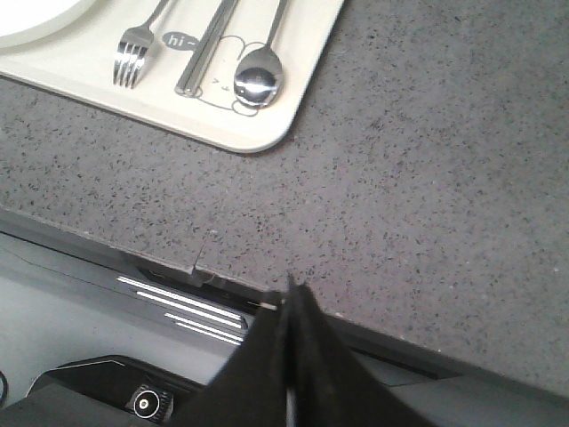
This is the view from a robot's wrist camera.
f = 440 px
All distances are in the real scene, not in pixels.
[INFO] d(point x=292, y=18, point x=181, y=347): 35 inches.
[INFO] d(point x=407, y=241, point x=283, y=68): 7 inches.
[INFO] d(point x=333, y=213, point x=389, y=78): 5 inches.
